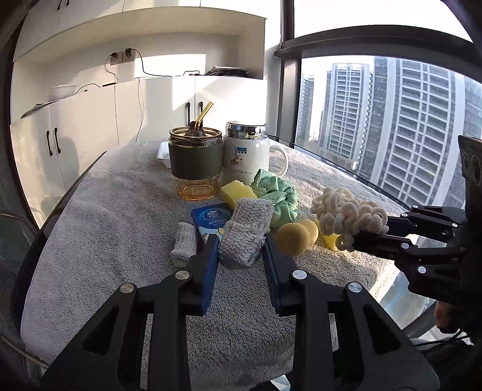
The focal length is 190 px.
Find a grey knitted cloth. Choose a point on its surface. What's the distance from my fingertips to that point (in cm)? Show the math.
Where the fingertips would meet: at (239, 240), depth: about 13.1 cm
Grey knitted cloth: at (241, 243), depth: about 11.2 cm
Forward = object depth - fingertip depth = 11.2 - 13.1 = -1.9 cm
Right of the fingertips: about 0.2 cm
Down from the fingertips: about -0.3 cm
Straight-line distance = sqrt(forward^2 + right^2 + down^2) = sqrt((-1.9)^2 + 0.2^2 + (-0.3)^2) = 1.9 cm
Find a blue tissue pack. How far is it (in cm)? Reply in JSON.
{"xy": [210, 219], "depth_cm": 21.8}
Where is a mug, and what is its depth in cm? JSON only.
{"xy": [246, 147], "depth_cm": 29.4}
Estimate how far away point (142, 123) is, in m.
0.733
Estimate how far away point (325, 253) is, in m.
0.205
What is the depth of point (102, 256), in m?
0.175
